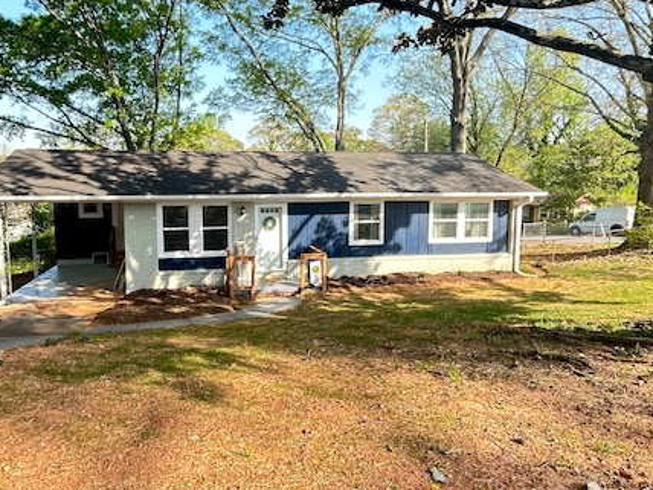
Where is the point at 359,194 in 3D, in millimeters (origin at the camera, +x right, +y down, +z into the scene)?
(868, -1470, 12667)

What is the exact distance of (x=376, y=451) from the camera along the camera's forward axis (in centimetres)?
358

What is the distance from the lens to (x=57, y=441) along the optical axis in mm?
3368

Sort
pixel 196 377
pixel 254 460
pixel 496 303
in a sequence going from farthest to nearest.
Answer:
pixel 496 303 → pixel 196 377 → pixel 254 460

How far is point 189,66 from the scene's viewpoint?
19.3 m

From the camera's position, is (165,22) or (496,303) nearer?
(496,303)

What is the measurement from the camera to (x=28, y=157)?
11.7 m

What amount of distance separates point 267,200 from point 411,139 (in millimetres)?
35023

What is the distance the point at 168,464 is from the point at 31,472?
3.18 feet

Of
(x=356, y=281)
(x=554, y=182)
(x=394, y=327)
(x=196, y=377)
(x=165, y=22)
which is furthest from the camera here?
(x=554, y=182)

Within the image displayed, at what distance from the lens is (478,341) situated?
681 cm

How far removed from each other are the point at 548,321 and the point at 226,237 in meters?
7.71

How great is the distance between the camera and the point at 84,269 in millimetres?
14018

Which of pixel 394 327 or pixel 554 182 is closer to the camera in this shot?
pixel 394 327

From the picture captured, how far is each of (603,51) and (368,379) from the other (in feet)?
19.0

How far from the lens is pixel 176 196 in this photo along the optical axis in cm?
1080

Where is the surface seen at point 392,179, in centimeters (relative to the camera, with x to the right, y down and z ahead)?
(203, -213, 1422)

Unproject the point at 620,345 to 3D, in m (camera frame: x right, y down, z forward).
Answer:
(3.80, 1.31, 6.35)

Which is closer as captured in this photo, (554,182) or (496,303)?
(496,303)

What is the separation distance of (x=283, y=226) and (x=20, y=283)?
8989 millimetres

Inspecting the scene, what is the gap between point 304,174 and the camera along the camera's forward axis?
44.9 ft

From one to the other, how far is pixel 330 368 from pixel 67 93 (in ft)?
57.9

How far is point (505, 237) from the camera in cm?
1484
